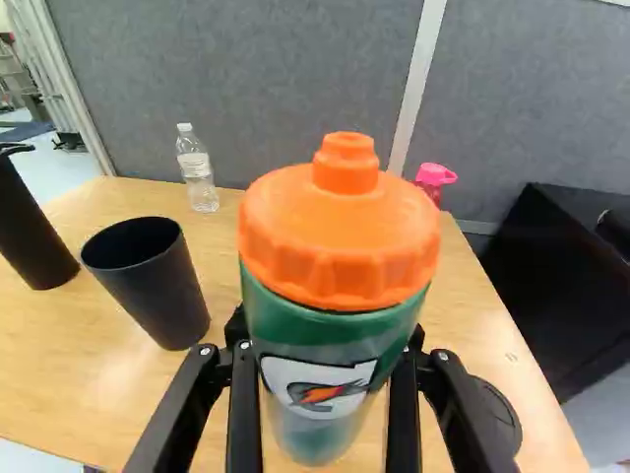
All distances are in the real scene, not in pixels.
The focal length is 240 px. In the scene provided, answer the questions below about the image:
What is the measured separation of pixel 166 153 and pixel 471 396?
847mm

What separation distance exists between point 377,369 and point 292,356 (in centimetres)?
2.9

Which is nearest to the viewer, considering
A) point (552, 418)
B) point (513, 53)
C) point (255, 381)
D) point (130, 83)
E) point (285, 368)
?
point (285, 368)

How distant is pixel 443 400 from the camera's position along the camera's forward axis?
0.361 ft

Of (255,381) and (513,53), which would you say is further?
(513,53)

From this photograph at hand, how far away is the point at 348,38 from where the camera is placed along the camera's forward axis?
1.577ft

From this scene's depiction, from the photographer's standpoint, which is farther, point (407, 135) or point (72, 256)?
point (407, 135)

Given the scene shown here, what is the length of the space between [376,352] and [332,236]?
0.04m

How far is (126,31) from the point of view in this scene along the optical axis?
51.4 cm

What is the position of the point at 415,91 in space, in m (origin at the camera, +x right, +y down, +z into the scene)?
(0.207, -0.345, 0.519)

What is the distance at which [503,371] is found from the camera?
32.1cm

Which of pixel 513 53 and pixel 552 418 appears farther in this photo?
pixel 513 53

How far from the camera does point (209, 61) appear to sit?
534mm

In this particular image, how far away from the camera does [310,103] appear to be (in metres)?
0.56

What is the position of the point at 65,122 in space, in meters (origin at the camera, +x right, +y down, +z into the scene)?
(-3.349, -1.615, 2.962)

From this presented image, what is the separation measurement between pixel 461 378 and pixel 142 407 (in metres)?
0.34

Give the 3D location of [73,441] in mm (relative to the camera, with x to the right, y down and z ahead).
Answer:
(-269, 211, 241)

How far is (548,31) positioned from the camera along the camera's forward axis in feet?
1.40

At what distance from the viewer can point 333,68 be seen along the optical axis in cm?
51.5

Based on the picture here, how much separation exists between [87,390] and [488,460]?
41.5 cm

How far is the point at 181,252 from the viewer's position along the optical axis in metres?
0.26

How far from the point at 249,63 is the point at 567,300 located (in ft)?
2.74

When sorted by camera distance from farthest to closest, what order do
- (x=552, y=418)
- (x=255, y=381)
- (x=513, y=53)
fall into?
(x=513, y=53) → (x=552, y=418) → (x=255, y=381)
